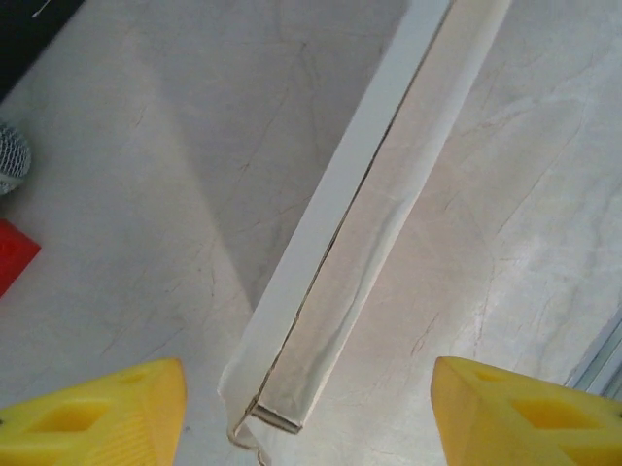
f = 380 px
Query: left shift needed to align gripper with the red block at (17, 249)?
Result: yes
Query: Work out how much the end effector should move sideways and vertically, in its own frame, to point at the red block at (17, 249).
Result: Move 17.7 cm to the left and 3.8 cm down.
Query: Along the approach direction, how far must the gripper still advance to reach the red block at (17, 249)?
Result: It's 13.7 cm.
